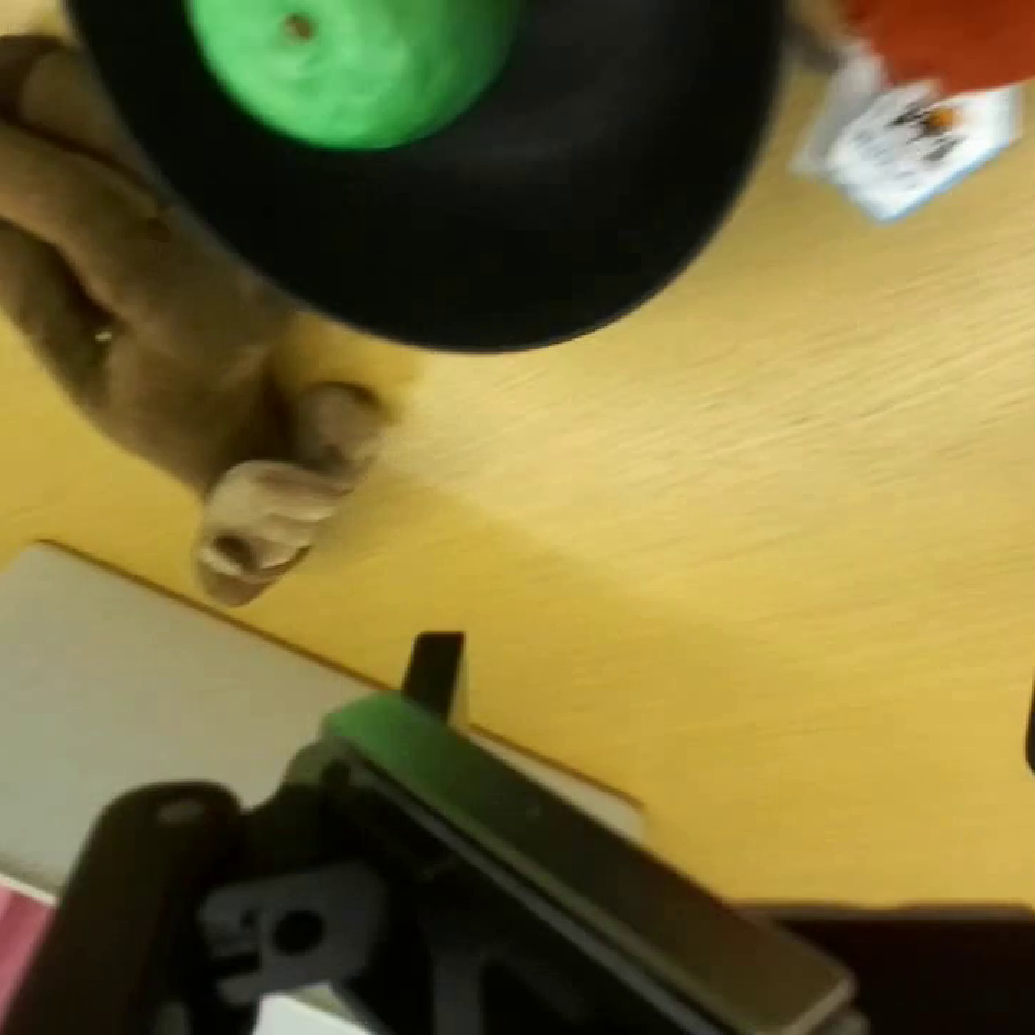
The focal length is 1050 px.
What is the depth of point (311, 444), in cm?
40.3
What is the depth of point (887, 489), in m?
0.37
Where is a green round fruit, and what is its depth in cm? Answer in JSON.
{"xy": [354, 74], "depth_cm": 23.7}
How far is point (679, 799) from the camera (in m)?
0.55
